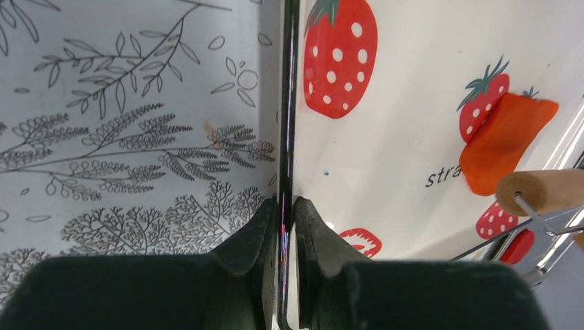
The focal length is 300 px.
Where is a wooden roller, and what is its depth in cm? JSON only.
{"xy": [550, 188], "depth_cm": 18.4}
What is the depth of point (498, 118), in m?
0.21
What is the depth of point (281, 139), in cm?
13.6
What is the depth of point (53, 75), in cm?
8.6
